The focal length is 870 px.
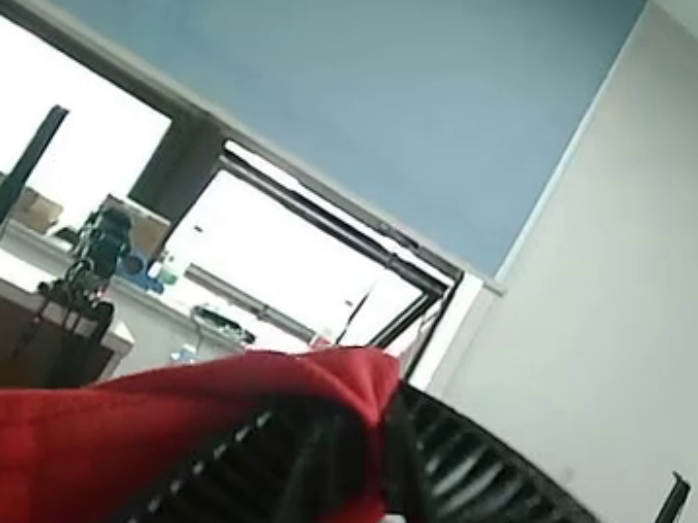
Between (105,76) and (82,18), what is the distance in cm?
18.9

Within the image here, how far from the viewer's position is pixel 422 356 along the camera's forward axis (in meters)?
2.644

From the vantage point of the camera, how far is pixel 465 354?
2.669m

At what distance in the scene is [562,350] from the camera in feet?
9.096

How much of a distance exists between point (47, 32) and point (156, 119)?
1.120ft

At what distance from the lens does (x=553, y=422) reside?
2.784 meters

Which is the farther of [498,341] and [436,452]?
[498,341]

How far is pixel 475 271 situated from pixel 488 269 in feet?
0.151

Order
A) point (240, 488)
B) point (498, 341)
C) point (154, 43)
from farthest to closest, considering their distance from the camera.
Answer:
point (498, 341)
point (154, 43)
point (240, 488)

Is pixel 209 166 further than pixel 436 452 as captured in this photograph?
Yes

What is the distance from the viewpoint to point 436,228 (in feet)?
8.286

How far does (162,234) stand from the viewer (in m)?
2.472

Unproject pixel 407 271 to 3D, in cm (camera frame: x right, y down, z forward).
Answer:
(17.6, 2.9, 264.3)

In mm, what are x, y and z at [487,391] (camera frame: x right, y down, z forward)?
(430, 407, 2705)

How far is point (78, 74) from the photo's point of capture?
7.771 feet

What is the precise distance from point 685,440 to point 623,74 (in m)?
1.264

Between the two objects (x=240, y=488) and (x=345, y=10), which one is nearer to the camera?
(x=240, y=488)

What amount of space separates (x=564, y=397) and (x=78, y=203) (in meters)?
1.582

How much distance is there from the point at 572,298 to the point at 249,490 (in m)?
2.757

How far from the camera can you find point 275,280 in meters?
2.615

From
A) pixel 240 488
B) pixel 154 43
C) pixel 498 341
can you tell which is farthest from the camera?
pixel 498 341

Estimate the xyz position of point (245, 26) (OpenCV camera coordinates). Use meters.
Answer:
(-0.264, -0.607, 2.299)

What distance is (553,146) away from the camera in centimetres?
261.3
